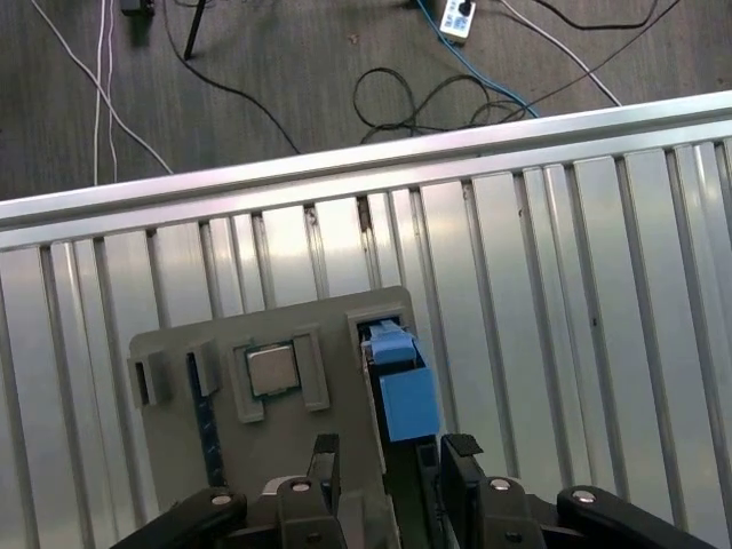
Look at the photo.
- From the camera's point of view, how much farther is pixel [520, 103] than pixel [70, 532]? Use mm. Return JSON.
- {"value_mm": 877}
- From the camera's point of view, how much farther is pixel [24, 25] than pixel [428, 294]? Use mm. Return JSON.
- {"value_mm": 840}
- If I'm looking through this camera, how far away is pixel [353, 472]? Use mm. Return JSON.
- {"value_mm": 326}
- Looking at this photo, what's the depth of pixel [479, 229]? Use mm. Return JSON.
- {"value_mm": 345}
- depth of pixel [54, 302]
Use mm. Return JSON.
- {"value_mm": 338}
